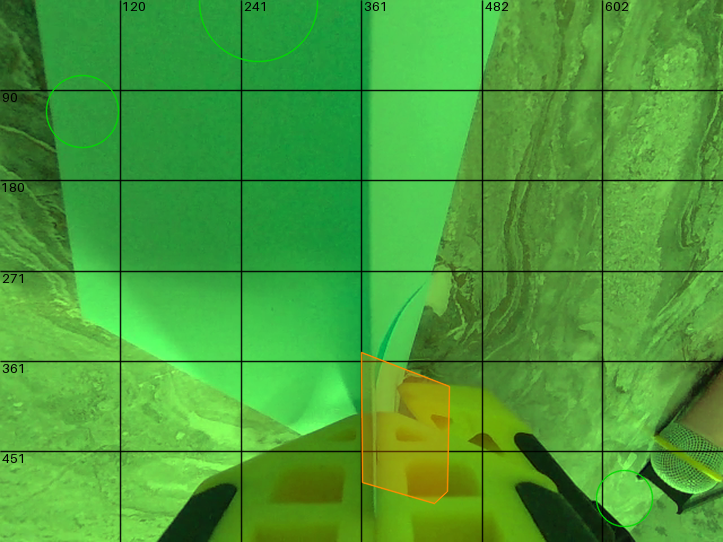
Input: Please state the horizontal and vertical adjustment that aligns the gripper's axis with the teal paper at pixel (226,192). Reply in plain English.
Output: Go 0.032 metres to the left and 0.046 metres up.
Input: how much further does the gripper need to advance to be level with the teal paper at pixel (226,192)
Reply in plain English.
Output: 0.024 metres.
